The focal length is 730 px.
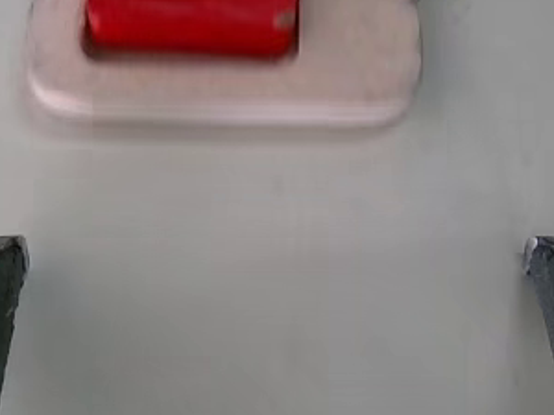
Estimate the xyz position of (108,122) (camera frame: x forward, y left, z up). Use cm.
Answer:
(10.9, 2.6, 1.3)

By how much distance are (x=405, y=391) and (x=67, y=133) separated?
61 mm

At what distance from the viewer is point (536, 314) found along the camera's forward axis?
105 millimetres

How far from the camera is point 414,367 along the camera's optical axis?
0.101 metres

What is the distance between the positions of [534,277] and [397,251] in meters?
0.019

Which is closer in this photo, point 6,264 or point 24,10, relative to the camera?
point 6,264

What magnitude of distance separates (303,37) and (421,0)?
24mm

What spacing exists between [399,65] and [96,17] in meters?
0.045

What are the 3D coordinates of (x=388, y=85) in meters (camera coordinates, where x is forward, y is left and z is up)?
(0.109, -0.016, 0.018)

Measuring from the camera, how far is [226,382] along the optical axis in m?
0.097

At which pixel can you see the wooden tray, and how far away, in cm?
(229, 98), 10.6 cm

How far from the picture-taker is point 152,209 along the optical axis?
4.12 inches

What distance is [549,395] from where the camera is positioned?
0.332ft

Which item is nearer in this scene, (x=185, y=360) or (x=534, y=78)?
(x=185, y=360)

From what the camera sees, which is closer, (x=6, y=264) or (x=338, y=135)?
(x=6, y=264)

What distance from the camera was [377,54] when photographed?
110mm

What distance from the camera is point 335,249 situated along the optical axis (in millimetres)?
105

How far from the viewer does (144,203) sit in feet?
0.344
